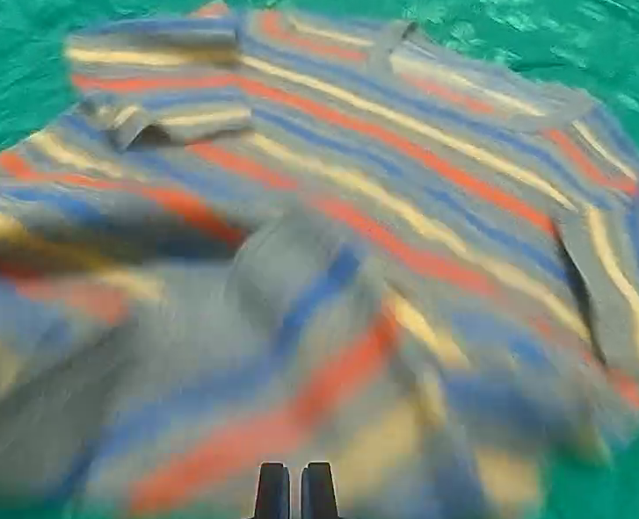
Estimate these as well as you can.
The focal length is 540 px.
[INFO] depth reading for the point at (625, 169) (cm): 32.5
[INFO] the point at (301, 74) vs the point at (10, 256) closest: point at (10, 256)
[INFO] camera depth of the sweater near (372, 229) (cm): 26.1
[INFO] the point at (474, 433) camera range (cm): 17.3
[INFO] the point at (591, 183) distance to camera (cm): 30.9
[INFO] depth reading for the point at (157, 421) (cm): 18.6
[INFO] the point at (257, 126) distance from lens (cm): 31.7
